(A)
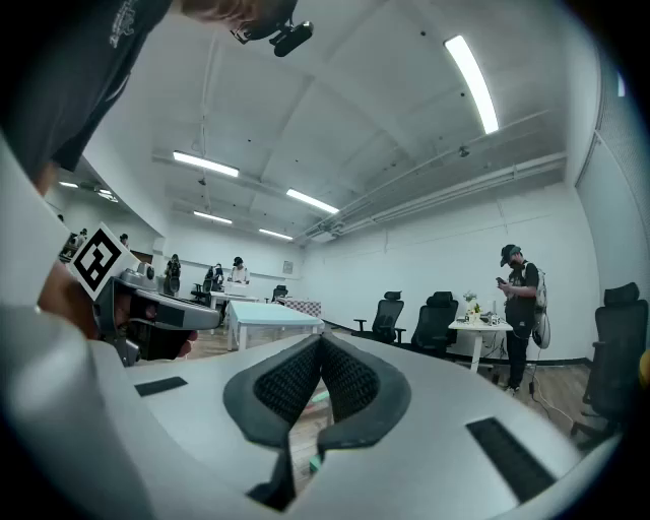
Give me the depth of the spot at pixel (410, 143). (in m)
2.20 m

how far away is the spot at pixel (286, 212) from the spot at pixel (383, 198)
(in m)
2.87 m

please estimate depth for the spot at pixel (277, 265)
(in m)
6.04 m

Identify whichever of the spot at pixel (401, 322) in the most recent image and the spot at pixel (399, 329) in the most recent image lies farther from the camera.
the spot at pixel (401, 322) in the most recent image

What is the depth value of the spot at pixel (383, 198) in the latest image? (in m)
3.46 m

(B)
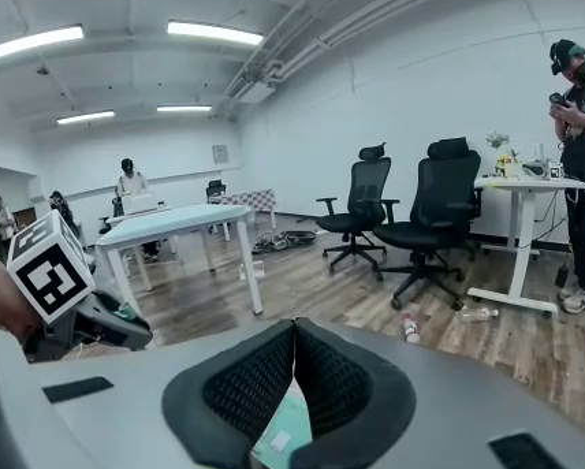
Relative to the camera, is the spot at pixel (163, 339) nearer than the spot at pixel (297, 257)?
yes

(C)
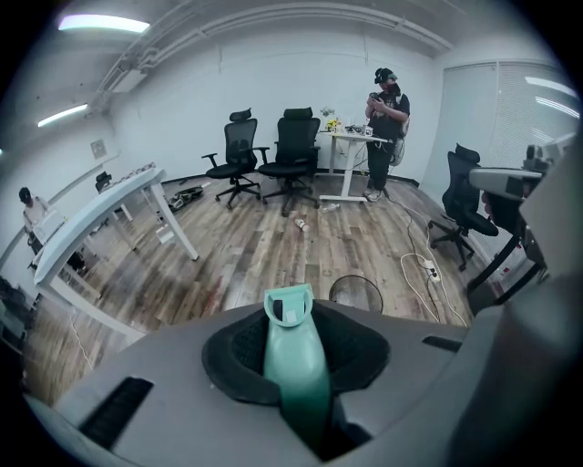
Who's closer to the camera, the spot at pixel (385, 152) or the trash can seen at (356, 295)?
the trash can seen at (356, 295)

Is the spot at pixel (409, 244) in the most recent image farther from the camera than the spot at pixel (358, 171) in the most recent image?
no

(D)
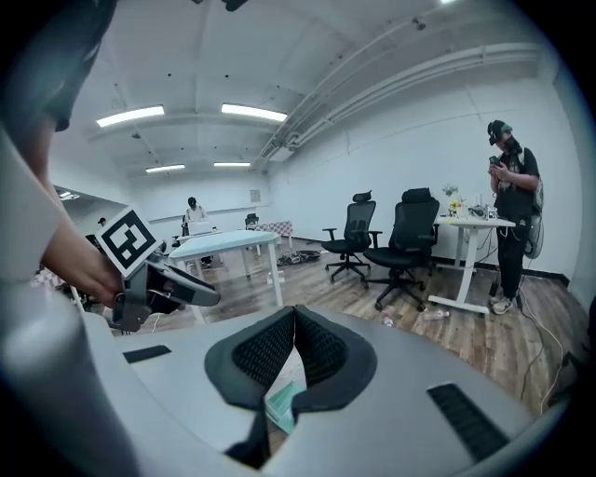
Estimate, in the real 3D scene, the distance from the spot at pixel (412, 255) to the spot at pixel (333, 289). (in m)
0.88 m

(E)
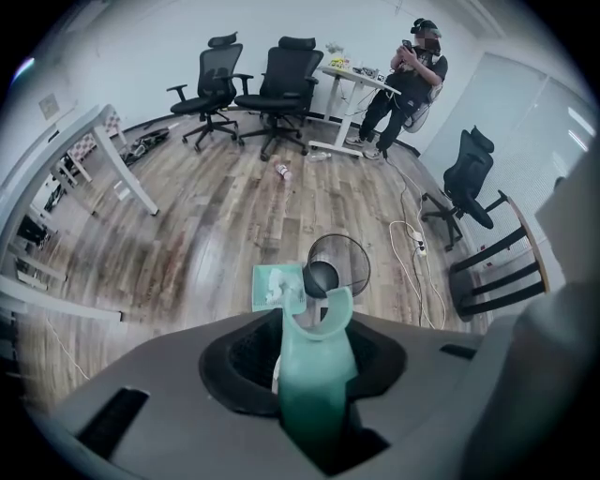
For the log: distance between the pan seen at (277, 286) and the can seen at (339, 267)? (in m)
0.33 m

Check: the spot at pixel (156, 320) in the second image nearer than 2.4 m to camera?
yes

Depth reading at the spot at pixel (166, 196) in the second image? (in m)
4.80 m

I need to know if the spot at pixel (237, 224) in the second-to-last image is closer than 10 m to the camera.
yes

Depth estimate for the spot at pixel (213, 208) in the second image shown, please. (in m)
1.34 m

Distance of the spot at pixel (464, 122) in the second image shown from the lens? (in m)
1.59 m

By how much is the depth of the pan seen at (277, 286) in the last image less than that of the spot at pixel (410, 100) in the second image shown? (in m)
1.33 m

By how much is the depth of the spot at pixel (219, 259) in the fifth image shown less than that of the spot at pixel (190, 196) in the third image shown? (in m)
1.12 m

